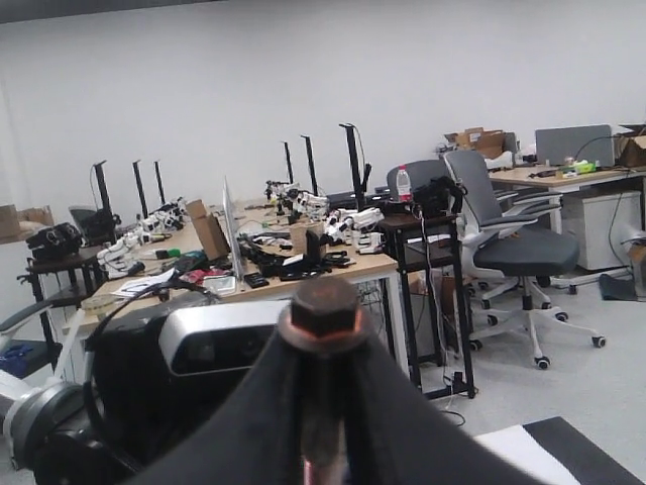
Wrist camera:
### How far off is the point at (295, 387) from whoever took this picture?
0.1 m

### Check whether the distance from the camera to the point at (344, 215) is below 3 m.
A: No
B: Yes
B

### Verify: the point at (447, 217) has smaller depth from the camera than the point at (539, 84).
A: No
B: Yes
B

